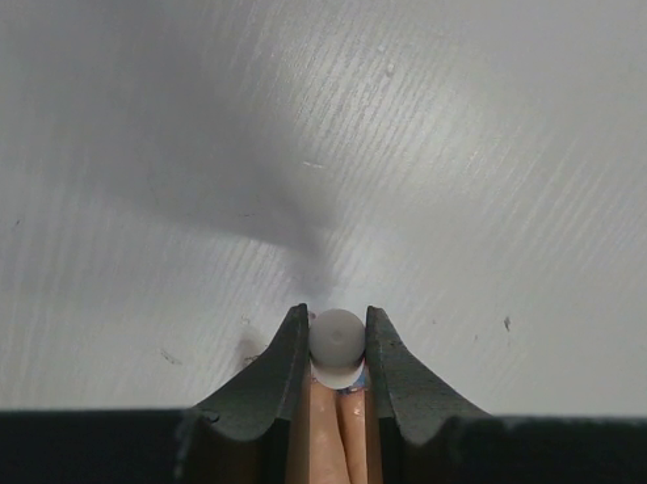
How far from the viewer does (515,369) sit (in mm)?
216

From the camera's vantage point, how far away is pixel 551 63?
154 millimetres

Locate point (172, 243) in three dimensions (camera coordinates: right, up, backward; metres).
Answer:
(-0.047, -0.001, -0.161)

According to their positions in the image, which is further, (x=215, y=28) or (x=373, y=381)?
(x=215, y=28)

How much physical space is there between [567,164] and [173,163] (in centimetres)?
12.8

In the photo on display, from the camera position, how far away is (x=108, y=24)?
130 millimetres

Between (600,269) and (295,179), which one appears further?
(600,269)

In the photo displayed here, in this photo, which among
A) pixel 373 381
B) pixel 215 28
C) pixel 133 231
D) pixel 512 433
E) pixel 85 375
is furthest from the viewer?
pixel 85 375

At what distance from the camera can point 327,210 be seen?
0.541ft

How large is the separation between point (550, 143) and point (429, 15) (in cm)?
6.0

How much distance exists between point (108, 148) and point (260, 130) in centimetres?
4.2

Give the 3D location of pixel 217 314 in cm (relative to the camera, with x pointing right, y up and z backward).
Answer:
(-3.6, -2.5, -17.7)

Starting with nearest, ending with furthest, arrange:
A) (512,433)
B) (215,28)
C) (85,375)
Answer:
(512,433) → (215,28) → (85,375)

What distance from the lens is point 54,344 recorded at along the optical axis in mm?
171

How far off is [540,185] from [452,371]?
84mm

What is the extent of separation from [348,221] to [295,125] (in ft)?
0.12

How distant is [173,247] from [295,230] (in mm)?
38

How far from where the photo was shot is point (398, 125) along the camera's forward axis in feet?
0.51

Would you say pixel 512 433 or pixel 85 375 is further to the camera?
pixel 85 375

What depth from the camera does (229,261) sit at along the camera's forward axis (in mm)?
168

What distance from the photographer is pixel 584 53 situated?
0.504ft

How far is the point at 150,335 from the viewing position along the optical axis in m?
0.18

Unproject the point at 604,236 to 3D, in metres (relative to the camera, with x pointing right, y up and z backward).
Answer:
(0.106, 0.002, -0.189)
